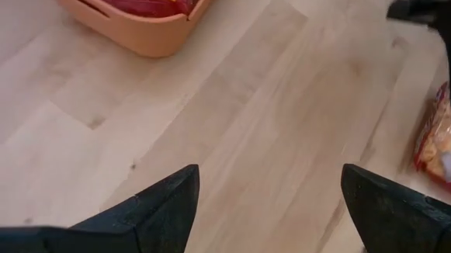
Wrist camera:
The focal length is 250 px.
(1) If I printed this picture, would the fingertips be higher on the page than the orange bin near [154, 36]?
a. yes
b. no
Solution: b
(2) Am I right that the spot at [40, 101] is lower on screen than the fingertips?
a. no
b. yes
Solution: a
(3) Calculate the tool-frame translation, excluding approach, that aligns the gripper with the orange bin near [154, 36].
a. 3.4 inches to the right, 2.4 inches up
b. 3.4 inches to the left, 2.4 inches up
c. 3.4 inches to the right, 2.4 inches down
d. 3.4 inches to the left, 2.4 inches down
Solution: b
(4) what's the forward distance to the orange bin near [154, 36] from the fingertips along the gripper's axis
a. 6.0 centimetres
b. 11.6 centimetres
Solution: b
